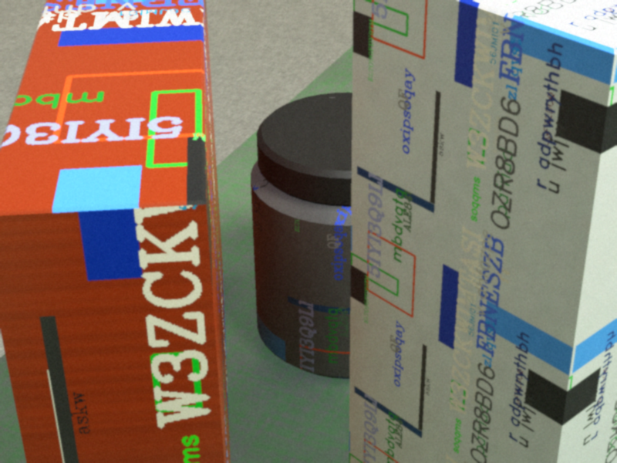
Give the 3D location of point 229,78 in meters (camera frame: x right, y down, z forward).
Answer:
(-0.155, -0.301, 2.218)

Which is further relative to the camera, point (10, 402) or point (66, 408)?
point (10, 402)

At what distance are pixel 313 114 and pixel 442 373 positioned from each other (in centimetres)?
18.5

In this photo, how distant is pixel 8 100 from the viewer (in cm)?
214.4

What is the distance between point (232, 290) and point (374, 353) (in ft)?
0.71

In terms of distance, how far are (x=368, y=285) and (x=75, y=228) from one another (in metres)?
0.08

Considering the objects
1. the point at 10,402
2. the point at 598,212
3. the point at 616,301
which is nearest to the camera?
the point at 598,212

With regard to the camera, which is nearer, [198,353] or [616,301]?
[616,301]

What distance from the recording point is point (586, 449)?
271mm

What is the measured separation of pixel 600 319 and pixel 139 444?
0.13 metres

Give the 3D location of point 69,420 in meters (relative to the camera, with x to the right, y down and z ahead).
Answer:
(-0.063, 0.050, 0.298)

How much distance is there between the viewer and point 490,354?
26.6 cm

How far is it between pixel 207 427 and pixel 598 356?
10.7 centimetres

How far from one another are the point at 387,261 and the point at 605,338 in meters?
0.06

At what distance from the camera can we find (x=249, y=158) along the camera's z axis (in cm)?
61.9

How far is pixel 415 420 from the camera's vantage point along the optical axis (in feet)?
0.98

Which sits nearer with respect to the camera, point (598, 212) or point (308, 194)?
point (598, 212)

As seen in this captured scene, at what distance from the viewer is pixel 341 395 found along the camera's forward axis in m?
0.45

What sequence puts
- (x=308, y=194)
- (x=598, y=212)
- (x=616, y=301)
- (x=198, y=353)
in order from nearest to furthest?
(x=598, y=212)
(x=616, y=301)
(x=198, y=353)
(x=308, y=194)

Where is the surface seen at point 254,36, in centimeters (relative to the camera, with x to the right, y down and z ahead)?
(-11.5, -41.4, 239.7)

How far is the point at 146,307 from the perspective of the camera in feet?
0.92

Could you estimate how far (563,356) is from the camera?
0.25 meters

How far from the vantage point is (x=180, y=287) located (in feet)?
0.91
